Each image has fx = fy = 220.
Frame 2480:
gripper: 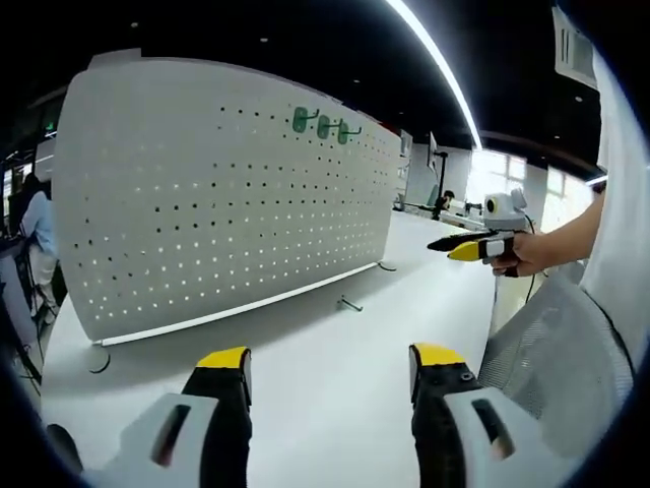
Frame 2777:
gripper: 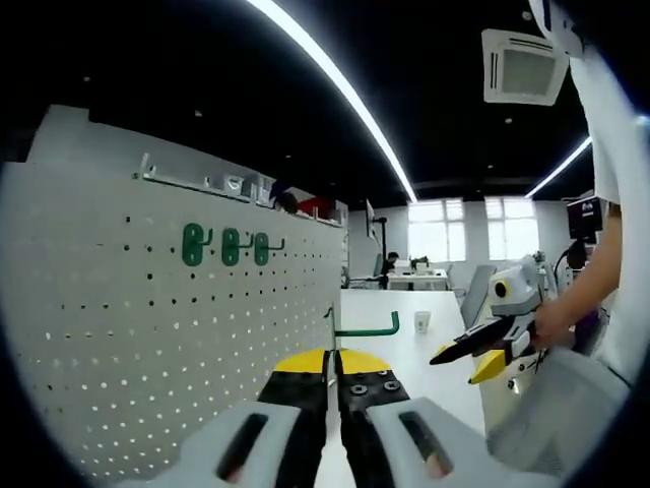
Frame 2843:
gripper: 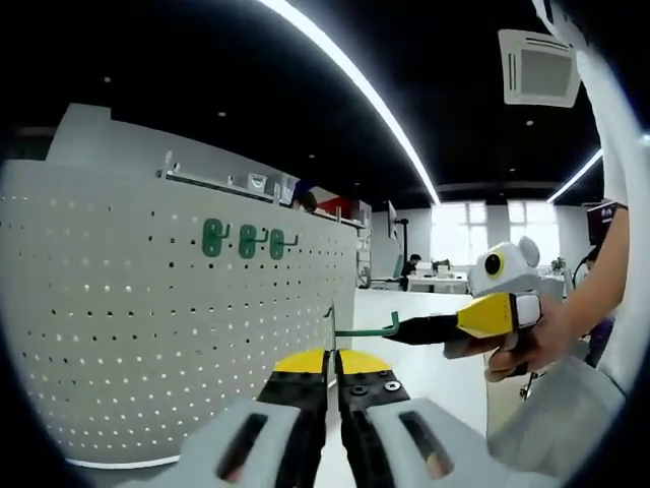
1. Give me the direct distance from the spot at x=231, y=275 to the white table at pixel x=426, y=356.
approximately 0.607 m
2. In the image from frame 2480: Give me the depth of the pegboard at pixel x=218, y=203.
approximately 0.256 m
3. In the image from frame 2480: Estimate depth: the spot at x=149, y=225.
approximately 0.192 m
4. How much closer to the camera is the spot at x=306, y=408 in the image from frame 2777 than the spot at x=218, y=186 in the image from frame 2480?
0.192 m
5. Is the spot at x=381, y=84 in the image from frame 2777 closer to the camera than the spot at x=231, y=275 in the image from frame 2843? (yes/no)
no
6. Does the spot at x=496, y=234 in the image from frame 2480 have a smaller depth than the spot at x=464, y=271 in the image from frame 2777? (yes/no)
yes
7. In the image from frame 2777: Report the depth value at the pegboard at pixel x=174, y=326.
approximately 0.167 m
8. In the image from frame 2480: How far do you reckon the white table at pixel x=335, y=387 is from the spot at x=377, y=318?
approximately 0.172 m
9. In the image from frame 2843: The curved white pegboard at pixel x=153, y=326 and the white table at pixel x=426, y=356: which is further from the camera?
the white table
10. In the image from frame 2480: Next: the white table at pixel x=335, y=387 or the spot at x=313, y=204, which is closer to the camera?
the white table at pixel x=335, y=387
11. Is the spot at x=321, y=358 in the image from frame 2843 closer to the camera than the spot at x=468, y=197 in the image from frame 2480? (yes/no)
yes
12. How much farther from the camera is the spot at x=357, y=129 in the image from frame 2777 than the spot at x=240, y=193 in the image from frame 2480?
2.465 m
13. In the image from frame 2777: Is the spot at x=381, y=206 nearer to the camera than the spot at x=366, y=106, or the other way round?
the spot at x=366, y=106
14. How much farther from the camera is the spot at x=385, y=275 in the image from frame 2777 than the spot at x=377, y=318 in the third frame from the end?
1.913 m
